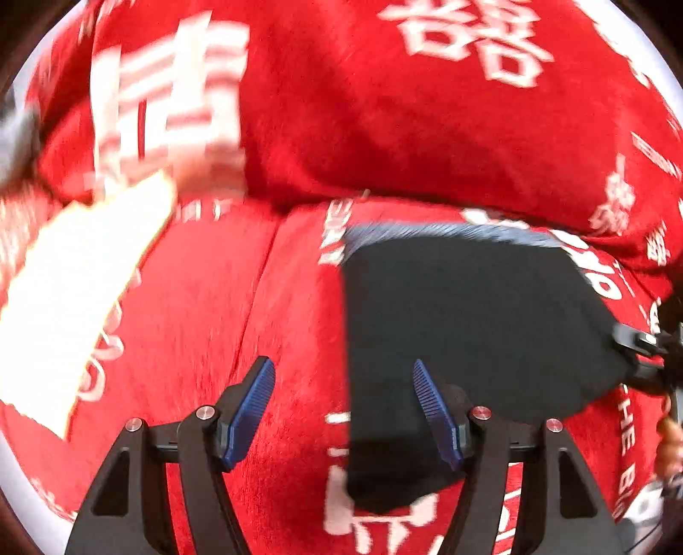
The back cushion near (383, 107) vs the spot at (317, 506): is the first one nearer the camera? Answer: no
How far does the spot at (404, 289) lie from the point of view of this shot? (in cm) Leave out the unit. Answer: 22.4
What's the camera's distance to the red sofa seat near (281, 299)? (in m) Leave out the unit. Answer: 0.242
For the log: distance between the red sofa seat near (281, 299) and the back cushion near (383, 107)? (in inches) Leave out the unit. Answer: 10.3
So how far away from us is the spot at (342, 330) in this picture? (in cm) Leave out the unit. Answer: 21.4
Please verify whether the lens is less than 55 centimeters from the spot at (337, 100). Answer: yes
